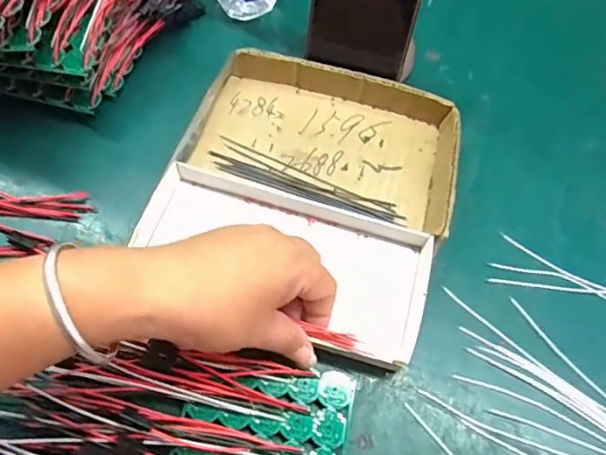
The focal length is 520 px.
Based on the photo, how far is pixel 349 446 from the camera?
1.005 ft

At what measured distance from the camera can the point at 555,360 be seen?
0.337 meters

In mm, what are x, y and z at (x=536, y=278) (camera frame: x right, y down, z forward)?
(161, 35, 358)

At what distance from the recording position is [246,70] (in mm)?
405

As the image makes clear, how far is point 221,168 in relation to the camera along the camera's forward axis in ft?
1.225

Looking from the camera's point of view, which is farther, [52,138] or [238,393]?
[52,138]

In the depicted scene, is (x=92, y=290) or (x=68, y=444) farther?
(x=68, y=444)

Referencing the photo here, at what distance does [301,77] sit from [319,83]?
0.048ft

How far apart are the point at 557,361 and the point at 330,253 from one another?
163 mm

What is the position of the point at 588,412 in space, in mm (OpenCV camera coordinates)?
(177, 115, 322)

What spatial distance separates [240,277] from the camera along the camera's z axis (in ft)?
0.830

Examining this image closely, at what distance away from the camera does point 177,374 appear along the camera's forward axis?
0.305m

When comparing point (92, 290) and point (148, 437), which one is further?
point (148, 437)

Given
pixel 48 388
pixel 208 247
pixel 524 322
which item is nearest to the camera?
pixel 208 247

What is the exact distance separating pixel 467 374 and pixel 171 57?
331 millimetres

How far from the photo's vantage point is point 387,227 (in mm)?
363

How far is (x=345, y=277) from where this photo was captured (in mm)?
355

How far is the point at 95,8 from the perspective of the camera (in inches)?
14.33

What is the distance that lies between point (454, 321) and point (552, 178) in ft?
0.485

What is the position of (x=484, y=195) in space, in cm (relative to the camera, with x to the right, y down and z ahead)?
(13.7, -2.4, 38.9)

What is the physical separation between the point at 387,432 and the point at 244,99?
0.853 feet

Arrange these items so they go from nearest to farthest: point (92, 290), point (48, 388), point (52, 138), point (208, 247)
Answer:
point (92, 290) → point (208, 247) → point (48, 388) → point (52, 138)

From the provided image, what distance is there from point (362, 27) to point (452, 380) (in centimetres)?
35.6
